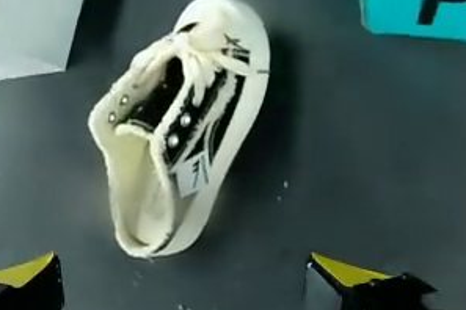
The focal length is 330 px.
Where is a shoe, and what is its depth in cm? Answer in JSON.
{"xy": [171, 126], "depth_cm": 23.6}
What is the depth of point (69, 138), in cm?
41.9
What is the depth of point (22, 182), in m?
0.457
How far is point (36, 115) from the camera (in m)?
0.461
